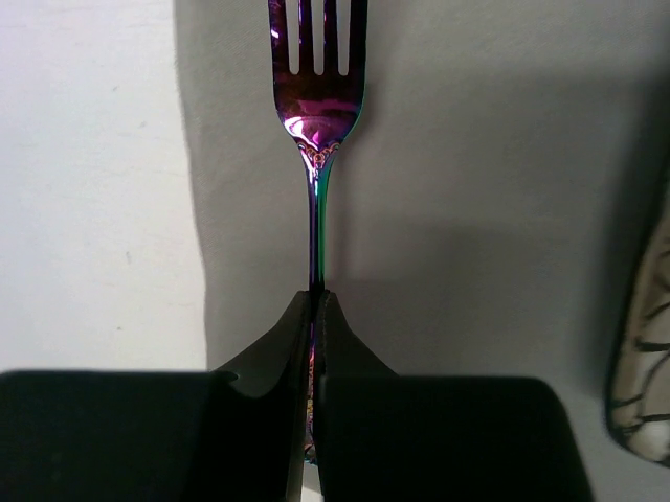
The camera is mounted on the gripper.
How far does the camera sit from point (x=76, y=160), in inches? ~8.0 in
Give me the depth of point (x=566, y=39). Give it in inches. ~4.3 in
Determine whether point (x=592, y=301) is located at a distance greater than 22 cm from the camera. No
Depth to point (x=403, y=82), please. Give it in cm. ~12.9 cm
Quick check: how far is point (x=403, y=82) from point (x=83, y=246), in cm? ~19.4 cm
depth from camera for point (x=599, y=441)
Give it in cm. ~14.3 cm
